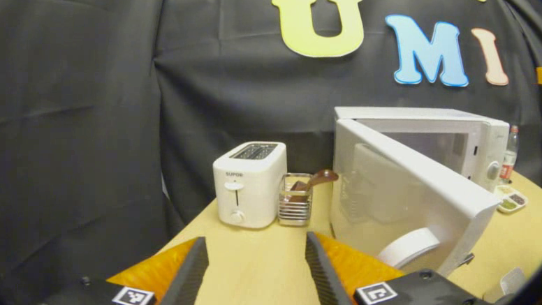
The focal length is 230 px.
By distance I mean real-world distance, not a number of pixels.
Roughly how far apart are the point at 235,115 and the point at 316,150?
0.322 m

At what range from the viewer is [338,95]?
2.396 feet

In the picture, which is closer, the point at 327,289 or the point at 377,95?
the point at 327,289

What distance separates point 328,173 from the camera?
0.406 metres

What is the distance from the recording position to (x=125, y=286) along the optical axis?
6.8cm

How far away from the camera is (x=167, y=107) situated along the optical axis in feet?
2.626

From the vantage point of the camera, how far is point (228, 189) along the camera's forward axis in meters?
0.467

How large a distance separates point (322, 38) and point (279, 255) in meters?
0.765

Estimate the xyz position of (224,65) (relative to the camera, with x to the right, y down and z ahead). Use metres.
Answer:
(-0.166, -0.361, 0.745)

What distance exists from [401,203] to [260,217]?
36.4 centimetres

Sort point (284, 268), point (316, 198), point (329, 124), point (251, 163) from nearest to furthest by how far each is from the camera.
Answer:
point (284, 268), point (251, 163), point (316, 198), point (329, 124)

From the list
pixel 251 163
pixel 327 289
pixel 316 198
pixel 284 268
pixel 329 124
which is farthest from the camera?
pixel 329 124

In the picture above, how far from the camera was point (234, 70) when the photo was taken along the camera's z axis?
746 millimetres

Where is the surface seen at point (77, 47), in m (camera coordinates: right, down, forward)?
(-0.568, -0.344, 0.397)

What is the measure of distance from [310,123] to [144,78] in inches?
25.28

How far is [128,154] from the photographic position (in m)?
0.656

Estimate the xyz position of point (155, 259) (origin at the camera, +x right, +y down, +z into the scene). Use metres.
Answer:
(-0.064, 0.072, 0.102)

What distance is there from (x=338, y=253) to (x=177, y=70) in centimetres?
87.1

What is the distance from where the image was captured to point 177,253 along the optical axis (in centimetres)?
11.5

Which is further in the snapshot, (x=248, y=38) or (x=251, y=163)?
(x=248, y=38)

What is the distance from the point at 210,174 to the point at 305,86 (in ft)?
1.791

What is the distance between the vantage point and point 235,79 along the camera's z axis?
2.471ft

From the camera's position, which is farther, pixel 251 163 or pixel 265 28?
pixel 265 28
